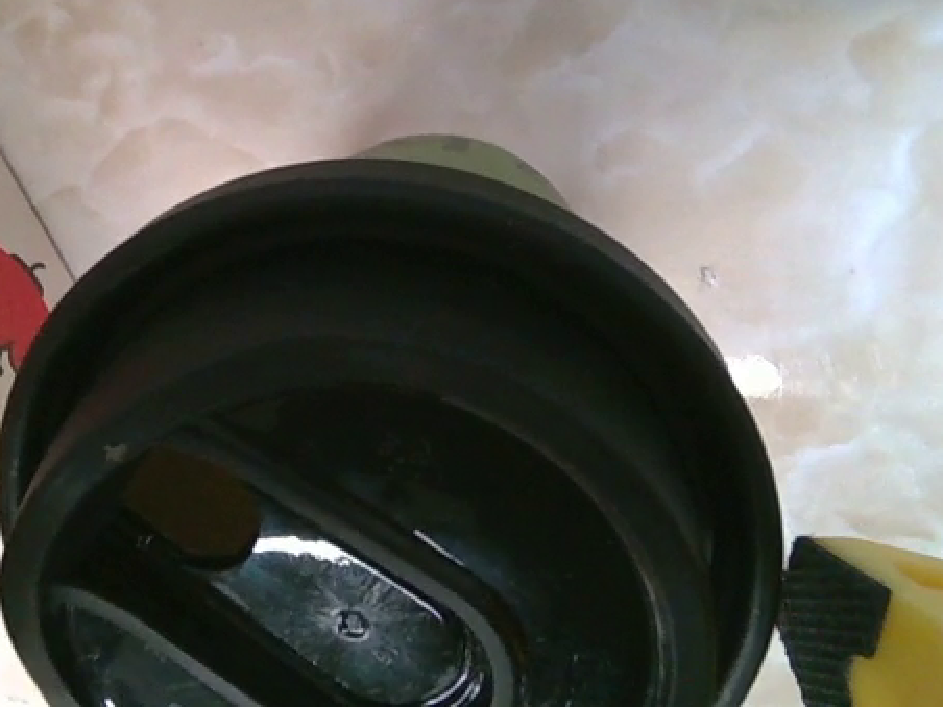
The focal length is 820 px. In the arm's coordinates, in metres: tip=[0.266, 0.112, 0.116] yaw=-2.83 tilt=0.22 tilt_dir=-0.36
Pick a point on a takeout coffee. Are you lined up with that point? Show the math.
Takeout coffee: pixel (382, 472)
Spot straight below the gripper: (387, 579)
Offset right in the image ≈ 0.000 m
Offset up in the image ≈ 0.016 m
Image right, in the arm's axes = (cos(yaw), sin(yaw)) = (cos(-2.83), sin(-2.83)) = (-0.952, -0.307)
Image up, in the arm's axes = (-sin(yaw), cos(yaw)) = (0.307, -0.952)
Move = offset right × image right + offset up × image up = 0.000 × (-0.952, -0.307) + 0.016 × (0.307, -0.952) = (0.005, -0.015) m
Target = tip + move = (0.266, 0.112) + (0.005, -0.015) = (0.271, 0.097) m
Distance to move = √(0.005² + (-0.015)²) = 0.016 m
Lined up (within 0.02 m)? 0.016 < 0.02, so yes
